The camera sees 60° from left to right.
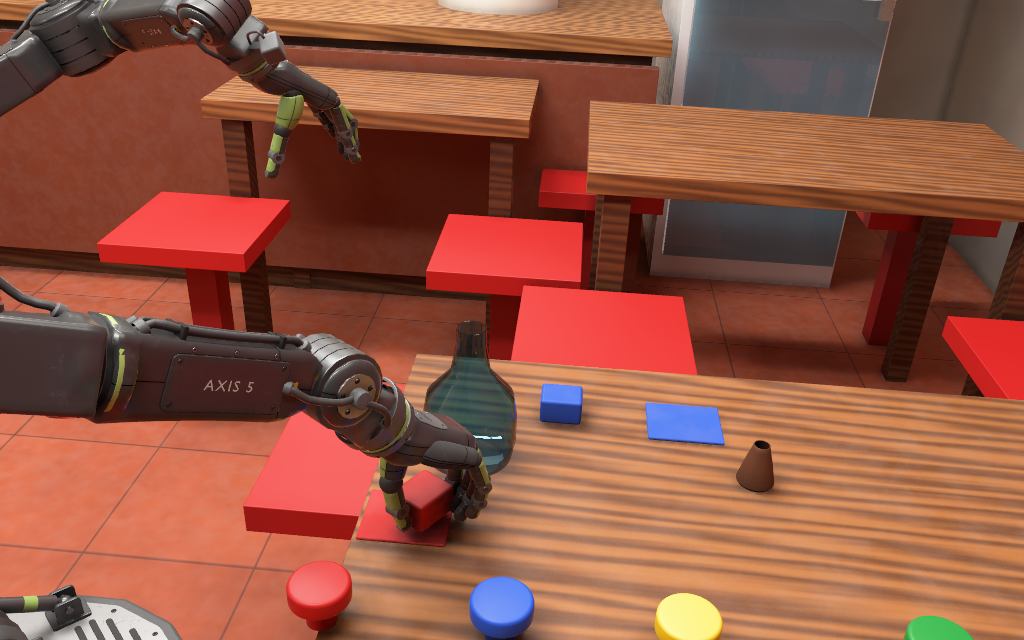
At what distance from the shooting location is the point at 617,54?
257.0cm

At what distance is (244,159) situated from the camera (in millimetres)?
2367

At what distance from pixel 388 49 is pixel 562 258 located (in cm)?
96.3

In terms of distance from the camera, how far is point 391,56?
2.608m

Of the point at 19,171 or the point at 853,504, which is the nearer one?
the point at 853,504

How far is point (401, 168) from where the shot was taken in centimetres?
276.9

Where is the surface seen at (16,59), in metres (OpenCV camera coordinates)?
(-0.626, -0.329, 1.120)

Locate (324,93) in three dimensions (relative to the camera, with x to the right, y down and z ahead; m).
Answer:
(-0.235, -0.284, 1.110)

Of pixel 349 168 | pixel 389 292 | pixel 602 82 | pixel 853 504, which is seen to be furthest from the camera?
pixel 389 292

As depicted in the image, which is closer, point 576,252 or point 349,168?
point 576,252

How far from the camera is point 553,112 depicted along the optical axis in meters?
2.645

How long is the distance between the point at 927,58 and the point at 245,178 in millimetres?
2971

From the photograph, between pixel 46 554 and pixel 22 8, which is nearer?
pixel 46 554

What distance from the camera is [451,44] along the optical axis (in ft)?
8.517

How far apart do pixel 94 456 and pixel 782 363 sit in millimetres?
1956

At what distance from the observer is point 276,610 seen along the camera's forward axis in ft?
5.878

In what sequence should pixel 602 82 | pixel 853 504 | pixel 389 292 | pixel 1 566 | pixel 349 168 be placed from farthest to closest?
1. pixel 389 292
2. pixel 349 168
3. pixel 602 82
4. pixel 1 566
5. pixel 853 504

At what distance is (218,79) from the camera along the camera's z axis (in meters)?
2.684

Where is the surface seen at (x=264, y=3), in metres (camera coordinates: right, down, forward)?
(-0.784, -1.003, 2.810)

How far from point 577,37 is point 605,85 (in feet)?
0.520

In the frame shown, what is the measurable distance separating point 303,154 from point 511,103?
776 mm

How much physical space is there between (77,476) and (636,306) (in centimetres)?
139.3

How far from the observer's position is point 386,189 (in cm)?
280.7
